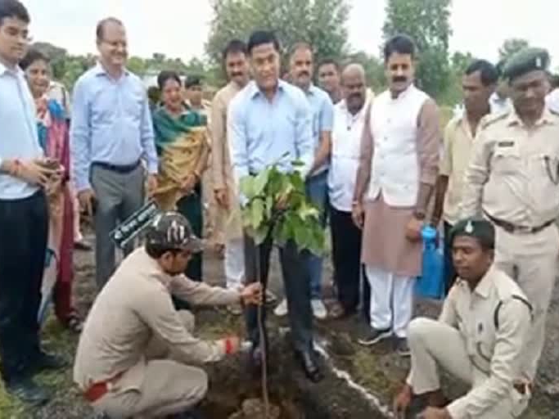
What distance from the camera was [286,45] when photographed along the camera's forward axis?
29.5 m

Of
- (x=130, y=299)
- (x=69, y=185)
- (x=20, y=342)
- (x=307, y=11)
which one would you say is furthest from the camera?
(x=307, y=11)

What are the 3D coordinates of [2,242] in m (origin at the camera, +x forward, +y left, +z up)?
(4.24, 1.52, -0.18)

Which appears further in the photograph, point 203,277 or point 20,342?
point 203,277

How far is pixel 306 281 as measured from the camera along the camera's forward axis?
486 centimetres

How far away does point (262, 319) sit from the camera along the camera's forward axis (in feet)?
14.6

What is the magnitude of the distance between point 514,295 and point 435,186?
5.35 feet

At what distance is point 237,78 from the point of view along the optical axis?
5855 mm

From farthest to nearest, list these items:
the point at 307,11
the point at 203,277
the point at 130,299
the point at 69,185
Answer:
the point at 307,11
the point at 203,277
the point at 69,185
the point at 130,299

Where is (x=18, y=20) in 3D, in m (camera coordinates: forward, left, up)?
(4.19, 1.42, 1.02)

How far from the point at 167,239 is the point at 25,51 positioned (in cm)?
149

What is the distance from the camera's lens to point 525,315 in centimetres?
357

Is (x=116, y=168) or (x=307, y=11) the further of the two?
(x=307, y=11)

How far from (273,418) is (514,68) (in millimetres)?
2343

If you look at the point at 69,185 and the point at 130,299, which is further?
the point at 69,185

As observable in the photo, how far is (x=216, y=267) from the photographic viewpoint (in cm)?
738

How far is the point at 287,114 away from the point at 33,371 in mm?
2244

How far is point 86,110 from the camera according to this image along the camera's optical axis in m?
5.11

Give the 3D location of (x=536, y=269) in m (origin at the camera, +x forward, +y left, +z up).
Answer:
(4.17, -1.37, -0.32)

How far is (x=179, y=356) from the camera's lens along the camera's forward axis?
4.20 meters

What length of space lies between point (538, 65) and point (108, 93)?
2704 millimetres

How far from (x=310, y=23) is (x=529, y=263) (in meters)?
28.2

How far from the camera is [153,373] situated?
407cm
